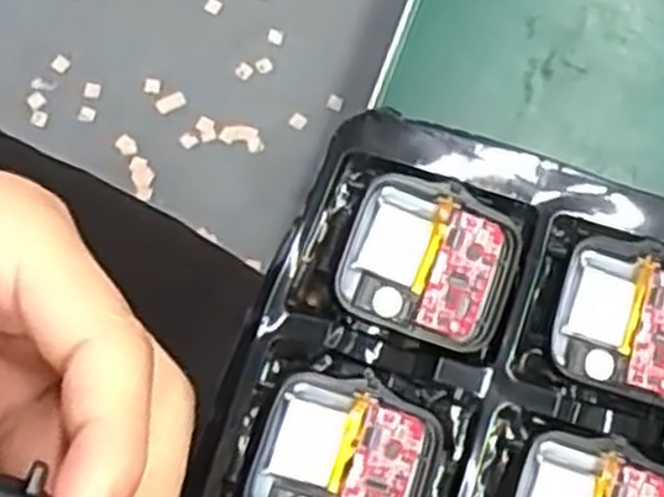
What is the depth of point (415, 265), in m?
0.227
